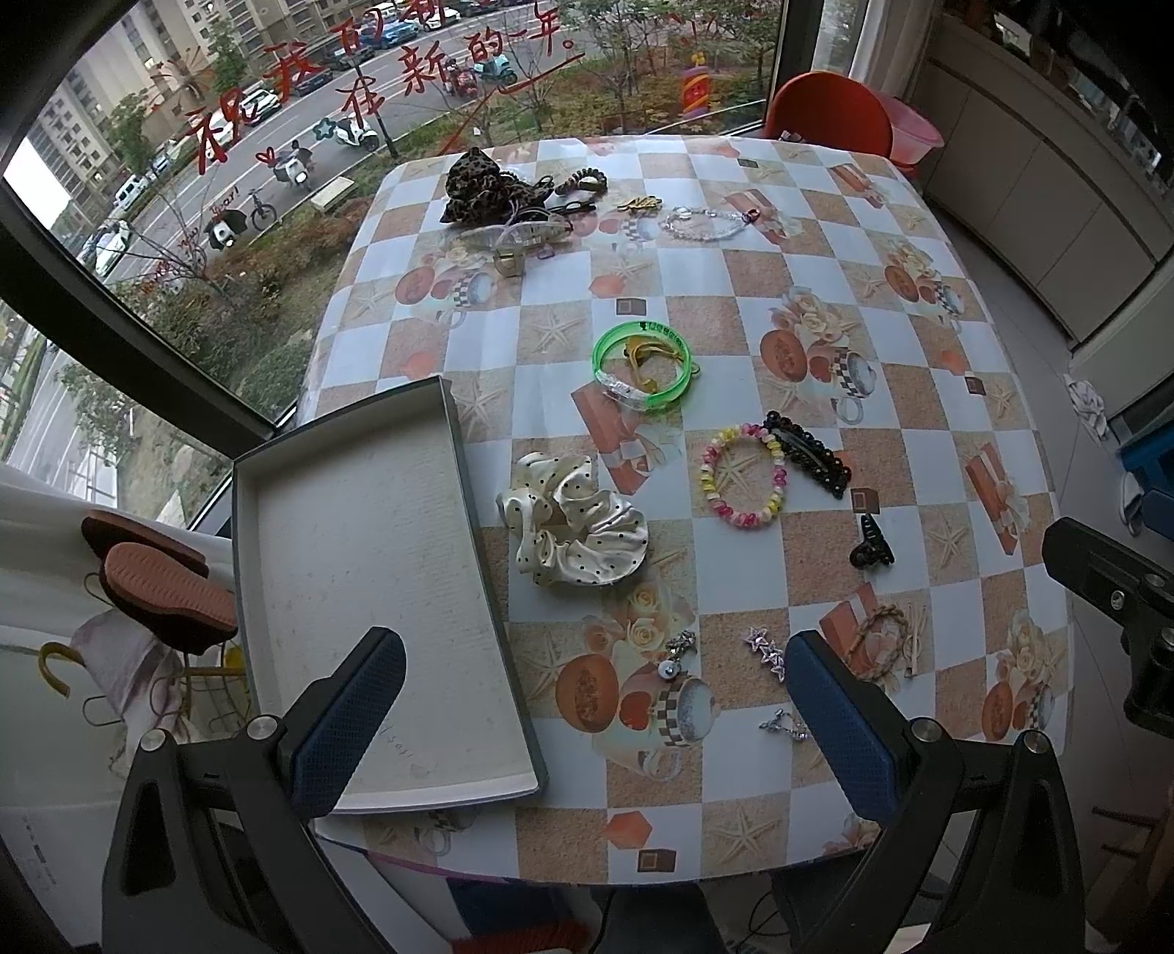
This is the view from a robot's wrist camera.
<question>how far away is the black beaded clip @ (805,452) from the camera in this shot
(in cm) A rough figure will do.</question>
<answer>Estimated at 31 centimeters.</answer>
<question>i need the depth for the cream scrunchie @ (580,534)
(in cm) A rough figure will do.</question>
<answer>29 centimeters from the camera.</answer>
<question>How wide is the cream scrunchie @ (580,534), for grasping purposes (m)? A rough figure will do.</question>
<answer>0.09 meters, roughly.</answer>
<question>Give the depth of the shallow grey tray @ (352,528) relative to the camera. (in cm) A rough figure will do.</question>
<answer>32 centimeters.</answer>
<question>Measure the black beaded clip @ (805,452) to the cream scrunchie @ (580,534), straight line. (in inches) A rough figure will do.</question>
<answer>Just about 7 inches.</answer>
